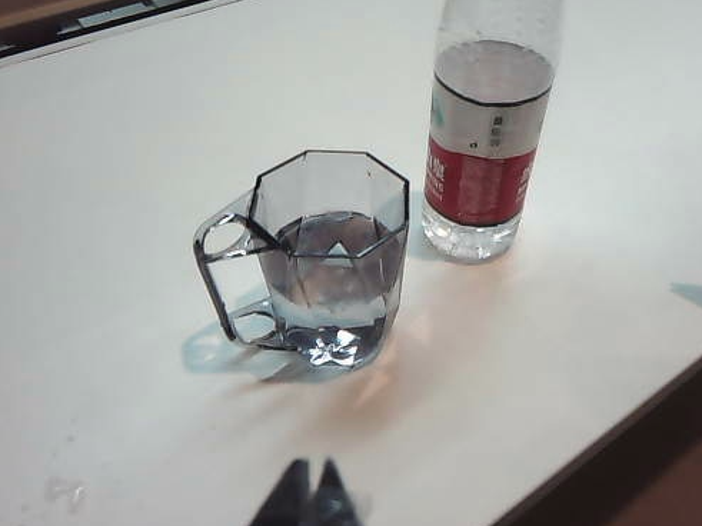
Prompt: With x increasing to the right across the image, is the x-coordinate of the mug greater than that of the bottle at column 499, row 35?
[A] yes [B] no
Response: [B]

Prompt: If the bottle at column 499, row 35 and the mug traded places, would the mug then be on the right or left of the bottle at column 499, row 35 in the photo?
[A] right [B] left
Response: [A]

